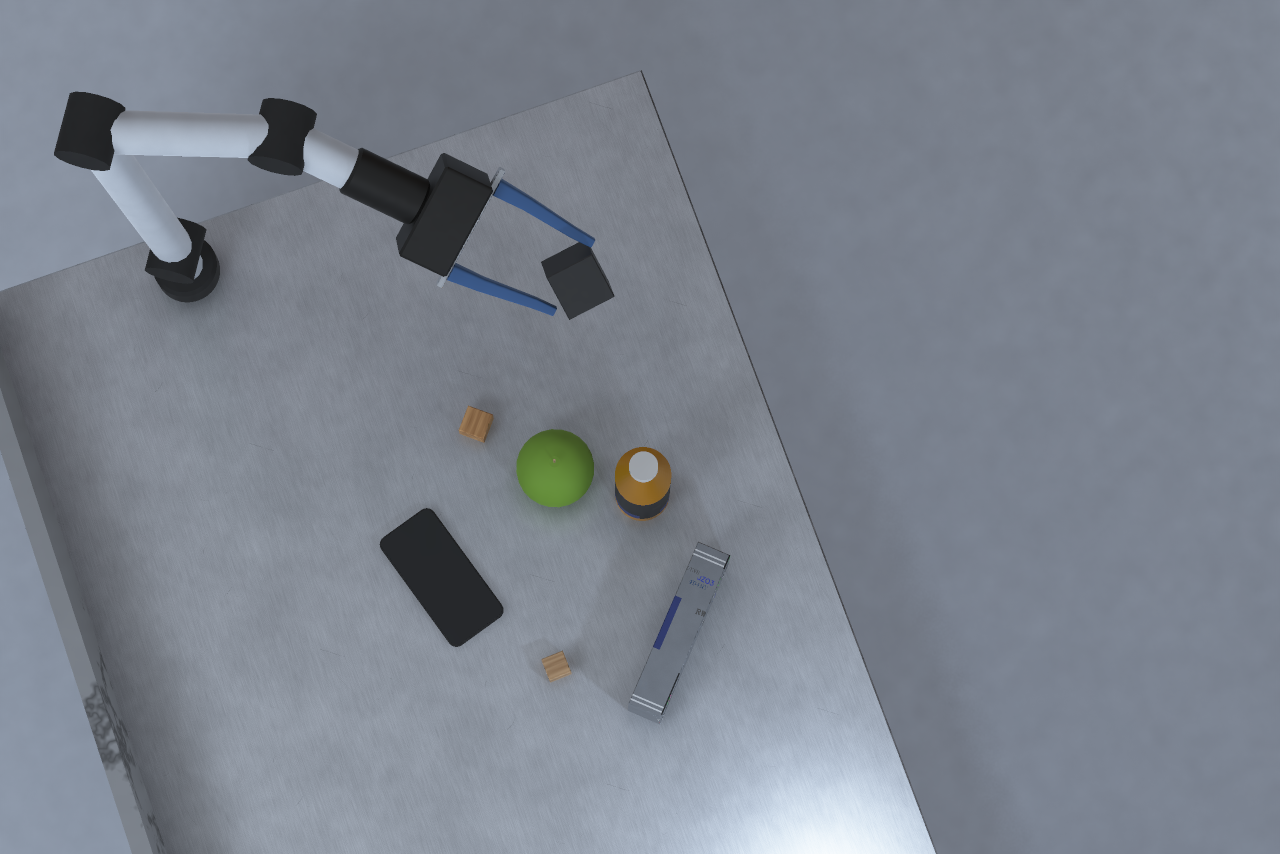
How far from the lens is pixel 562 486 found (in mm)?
3114

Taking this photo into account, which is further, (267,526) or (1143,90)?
(1143,90)

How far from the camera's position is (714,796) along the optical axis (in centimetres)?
312.3

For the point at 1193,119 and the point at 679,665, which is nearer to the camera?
the point at 679,665

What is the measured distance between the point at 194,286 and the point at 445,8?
1.063m

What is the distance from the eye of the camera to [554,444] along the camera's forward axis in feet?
10.233

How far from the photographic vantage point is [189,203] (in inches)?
160.59

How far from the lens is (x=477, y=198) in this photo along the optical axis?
279.2cm

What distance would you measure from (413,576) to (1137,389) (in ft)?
4.252

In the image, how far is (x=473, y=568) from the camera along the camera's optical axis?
3.159m

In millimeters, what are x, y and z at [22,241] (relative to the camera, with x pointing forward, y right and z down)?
(4067, -854, -257)

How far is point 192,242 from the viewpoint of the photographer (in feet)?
10.221

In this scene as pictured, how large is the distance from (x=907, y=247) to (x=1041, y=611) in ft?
1.758

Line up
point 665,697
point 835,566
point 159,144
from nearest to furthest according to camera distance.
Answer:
point 159,144 → point 665,697 → point 835,566

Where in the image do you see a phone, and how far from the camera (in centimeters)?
(441, 577), 315.7 centimeters

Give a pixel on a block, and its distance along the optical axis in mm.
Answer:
[476, 424], 3174 mm

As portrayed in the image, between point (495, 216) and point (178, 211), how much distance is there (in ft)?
3.167

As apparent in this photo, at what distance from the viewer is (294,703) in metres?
3.138

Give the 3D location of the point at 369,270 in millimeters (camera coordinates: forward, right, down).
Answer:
(3230, -297, -172)
